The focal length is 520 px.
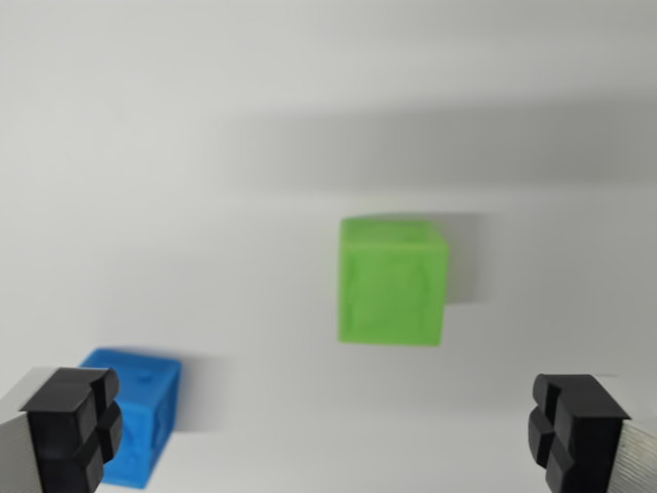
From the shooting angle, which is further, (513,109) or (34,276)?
(34,276)

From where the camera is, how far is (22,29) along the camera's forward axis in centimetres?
27.6

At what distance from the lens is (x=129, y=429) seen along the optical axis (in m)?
0.29

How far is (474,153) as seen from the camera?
0.953ft

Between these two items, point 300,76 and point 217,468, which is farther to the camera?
point 217,468

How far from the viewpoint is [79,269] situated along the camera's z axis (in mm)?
312

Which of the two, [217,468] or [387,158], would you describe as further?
[217,468]

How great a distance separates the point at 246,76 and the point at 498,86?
135 mm

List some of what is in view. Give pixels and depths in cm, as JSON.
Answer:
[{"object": "white table", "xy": [205, 154], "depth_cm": 29.3}]

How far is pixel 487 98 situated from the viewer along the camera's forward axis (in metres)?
0.28

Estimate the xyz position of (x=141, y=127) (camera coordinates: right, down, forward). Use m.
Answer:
(-0.108, -0.067, 0.289)

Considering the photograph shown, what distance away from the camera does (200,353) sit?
327 mm

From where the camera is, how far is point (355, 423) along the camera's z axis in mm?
339

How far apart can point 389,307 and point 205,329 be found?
121 millimetres

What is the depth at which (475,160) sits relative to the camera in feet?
0.96

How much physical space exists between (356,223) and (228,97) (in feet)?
0.33

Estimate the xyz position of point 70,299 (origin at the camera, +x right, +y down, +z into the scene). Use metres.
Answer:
(-0.162, 0.031, 0.318)

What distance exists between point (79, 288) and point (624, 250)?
32.3 centimetres
